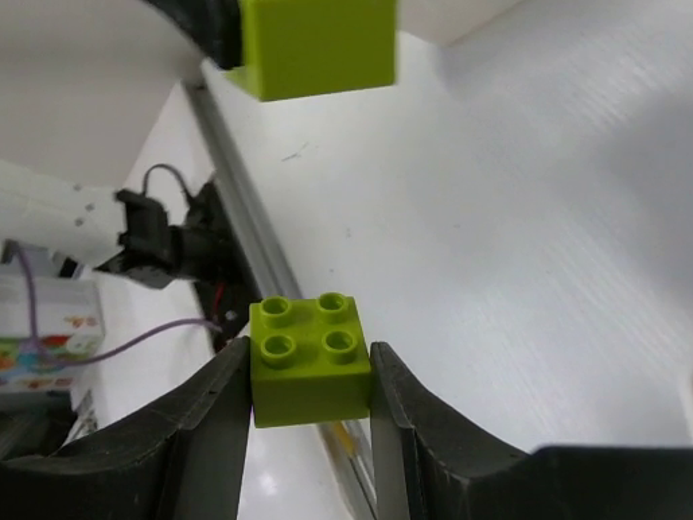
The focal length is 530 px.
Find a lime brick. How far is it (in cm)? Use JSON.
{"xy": [310, 352], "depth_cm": 13.6}
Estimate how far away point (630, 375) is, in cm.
30.1
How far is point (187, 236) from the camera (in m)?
0.582
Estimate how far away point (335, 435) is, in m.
0.477
